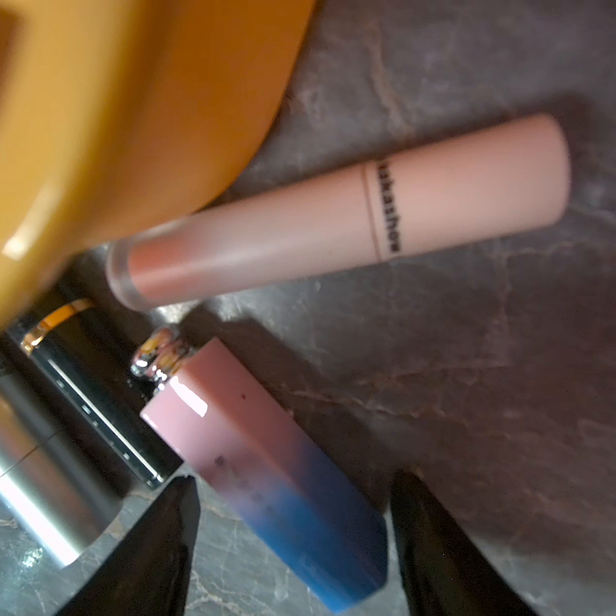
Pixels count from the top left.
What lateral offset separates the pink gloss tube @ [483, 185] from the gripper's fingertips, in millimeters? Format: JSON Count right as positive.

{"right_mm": 32}

